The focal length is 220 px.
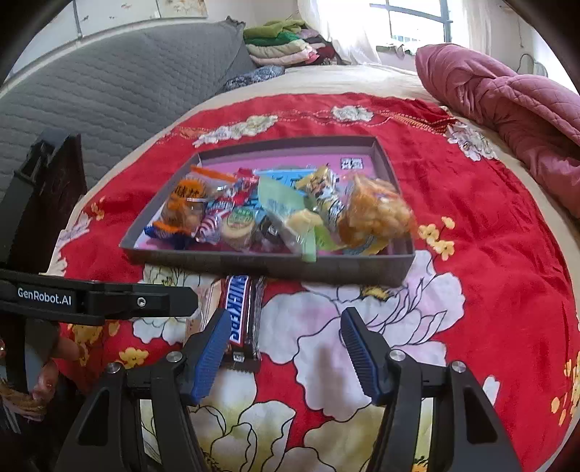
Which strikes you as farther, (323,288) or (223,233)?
(223,233)

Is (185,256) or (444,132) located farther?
(444,132)

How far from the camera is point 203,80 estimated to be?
34.03 inches

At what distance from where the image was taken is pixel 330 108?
0.435m

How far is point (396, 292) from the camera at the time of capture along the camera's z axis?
153 mm

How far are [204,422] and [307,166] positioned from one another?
0.312m

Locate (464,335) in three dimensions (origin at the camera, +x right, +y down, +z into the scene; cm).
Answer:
(12.9, 5.9, 11.6)

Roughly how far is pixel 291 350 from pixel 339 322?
0.040 m

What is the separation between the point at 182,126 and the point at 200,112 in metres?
0.126

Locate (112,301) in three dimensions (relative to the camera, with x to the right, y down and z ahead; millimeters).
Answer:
(-83, 22, 80)

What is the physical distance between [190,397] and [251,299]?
0.352 ft

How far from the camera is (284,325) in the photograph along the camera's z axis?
159 mm

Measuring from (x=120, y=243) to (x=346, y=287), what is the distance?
0.251 meters

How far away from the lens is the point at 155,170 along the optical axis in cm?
39.5

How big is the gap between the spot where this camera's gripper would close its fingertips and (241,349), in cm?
4.9

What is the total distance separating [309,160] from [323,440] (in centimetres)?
32.6

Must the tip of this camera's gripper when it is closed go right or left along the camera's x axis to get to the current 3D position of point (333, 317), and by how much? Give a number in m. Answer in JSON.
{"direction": "right", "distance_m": 0.033}

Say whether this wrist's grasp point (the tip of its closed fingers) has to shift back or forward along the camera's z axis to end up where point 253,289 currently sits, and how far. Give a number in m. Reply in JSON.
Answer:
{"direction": "forward", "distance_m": 0.041}

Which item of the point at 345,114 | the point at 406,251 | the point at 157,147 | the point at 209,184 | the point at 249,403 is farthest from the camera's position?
the point at 157,147

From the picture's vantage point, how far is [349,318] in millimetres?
108

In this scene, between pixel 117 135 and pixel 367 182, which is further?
pixel 117 135

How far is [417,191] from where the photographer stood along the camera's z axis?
0.227m

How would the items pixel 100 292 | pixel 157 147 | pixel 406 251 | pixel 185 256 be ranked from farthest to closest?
pixel 157 147 > pixel 185 256 > pixel 406 251 > pixel 100 292

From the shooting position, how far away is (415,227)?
148mm

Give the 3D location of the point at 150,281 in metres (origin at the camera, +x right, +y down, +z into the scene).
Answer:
(-0.144, 0.029, 0.201)

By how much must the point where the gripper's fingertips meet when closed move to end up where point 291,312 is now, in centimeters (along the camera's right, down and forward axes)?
(0.2, 0.8, 3.5)

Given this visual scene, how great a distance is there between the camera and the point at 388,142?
310 mm
